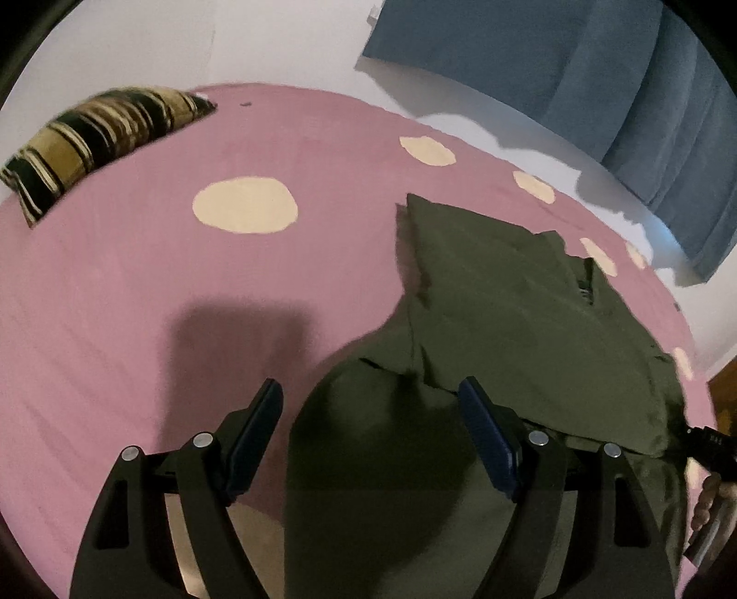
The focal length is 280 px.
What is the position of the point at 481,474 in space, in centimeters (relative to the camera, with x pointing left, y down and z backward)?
(-6.0, 9.2, -12.5)

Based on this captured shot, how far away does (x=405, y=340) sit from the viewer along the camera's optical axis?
159mm

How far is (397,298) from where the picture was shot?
0.213 m

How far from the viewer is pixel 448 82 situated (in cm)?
56.2

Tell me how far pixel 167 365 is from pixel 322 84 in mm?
866

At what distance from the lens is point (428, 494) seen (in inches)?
4.52

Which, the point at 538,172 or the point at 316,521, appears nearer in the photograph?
the point at 316,521

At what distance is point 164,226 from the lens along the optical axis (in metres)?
0.194

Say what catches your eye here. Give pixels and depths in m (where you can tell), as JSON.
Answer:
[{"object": "brown wooden door", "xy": [723, 392]}, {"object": "dark olive jacket", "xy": [506, 314]}, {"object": "pink spotted bedspread", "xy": [137, 300], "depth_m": 0.144}, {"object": "blue cloth", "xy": [575, 69]}]

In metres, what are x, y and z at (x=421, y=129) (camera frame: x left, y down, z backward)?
(-0.103, -0.364, -0.494)

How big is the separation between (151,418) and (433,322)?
17.9 centimetres

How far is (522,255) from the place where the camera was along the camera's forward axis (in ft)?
0.914

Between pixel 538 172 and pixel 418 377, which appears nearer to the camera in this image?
pixel 418 377

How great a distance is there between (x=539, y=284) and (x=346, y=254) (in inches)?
7.86

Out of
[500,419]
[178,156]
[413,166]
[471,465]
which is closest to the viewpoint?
[500,419]

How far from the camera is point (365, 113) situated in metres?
0.474

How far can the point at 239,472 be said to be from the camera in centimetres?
6.4

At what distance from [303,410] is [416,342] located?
0.074m
